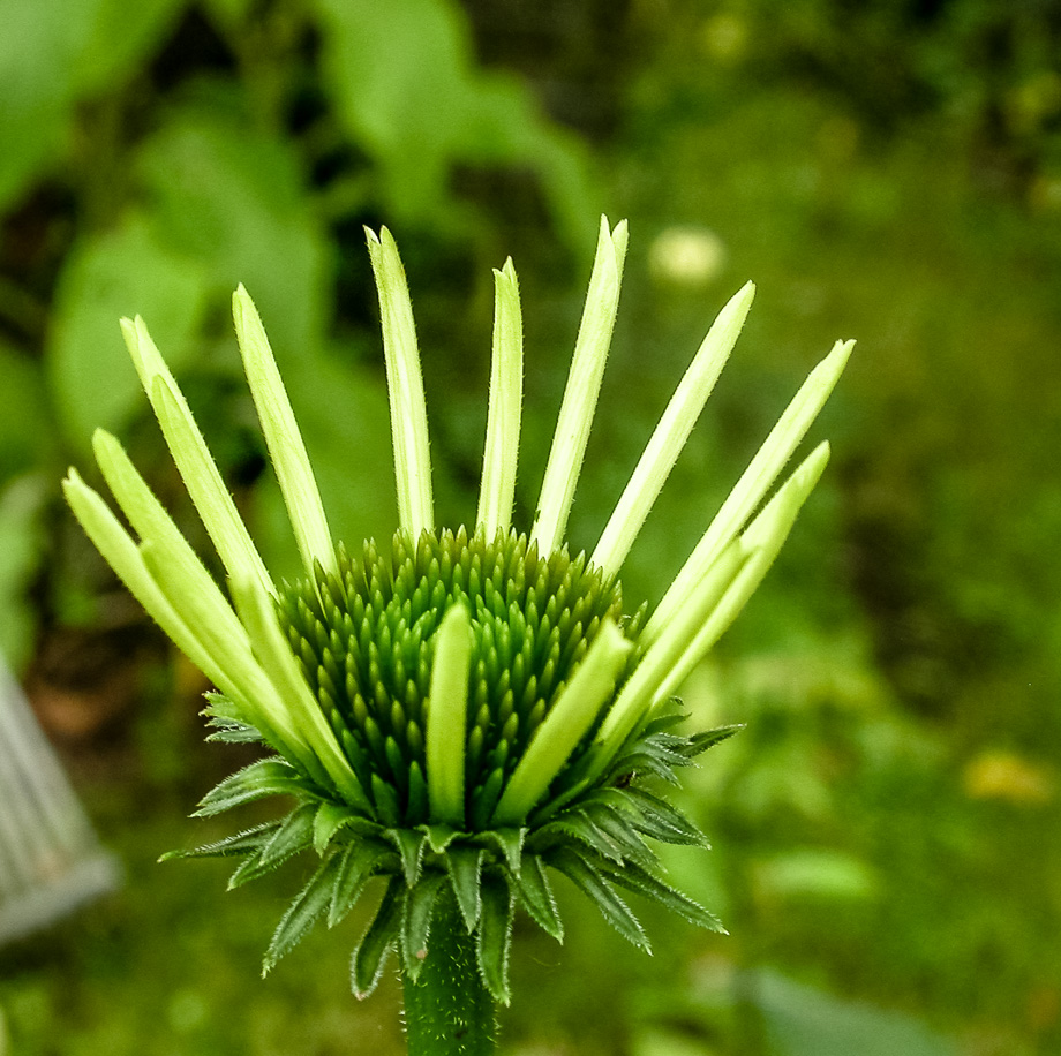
- est. length of the pale green ray petal located at (581, 390) (metres): 0.025
- gripper opening for the spiky central cone located at (397, 656) (metres): 0.023
- the spiky central cone located at (397, 656) camera range (metres): 0.128
- camera-to-pale green ray petal located at (581, 390) distance (metres): 0.134
